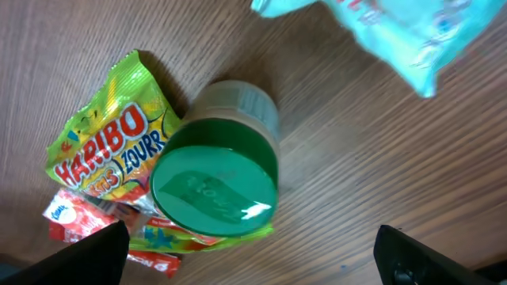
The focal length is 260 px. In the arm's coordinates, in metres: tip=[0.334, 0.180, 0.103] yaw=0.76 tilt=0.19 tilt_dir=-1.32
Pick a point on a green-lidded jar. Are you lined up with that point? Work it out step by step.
Green-lidded jar: at (215, 190)
Where the gripper would land: (257, 178)
Error right in the picture ≈ -0.020 m
Error up in the picture ≈ -0.008 m
Picture right, in the arm's axes = (cos(yaw), sin(yaw)) = (cos(0.76), sin(0.76)) = (0.725, 0.689)
Picture up, in the arm's axes = (-sin(yaw), cos(yaw)) = (-0.689, 0.725)
Move = error right · picture right + error up · picture up = -0.020 · (0.725, 0.689) + (-0.008) · (-0.689, 0.725) = (-0.009, -0.020) m
Goal = tip + move = (0.334, 0.180) + (-0.009, -0.020) = (0.325, 0.160) m
Distance to move = √((-0.009)² + (-0.020)²) = 0.022 m
Lined up (within 0.02 m)? 0.022 ≥ 0.02, so no
